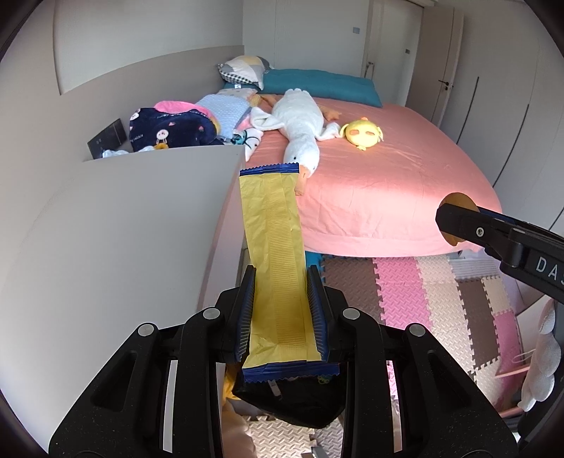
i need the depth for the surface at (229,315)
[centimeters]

7.9 centimeters

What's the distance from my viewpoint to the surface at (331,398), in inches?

23.4 inches

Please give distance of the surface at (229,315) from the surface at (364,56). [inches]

126.8 inches

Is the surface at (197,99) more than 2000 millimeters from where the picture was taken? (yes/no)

No

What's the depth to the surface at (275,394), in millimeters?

623 millimeters

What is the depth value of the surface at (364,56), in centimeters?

209.6 centimeters

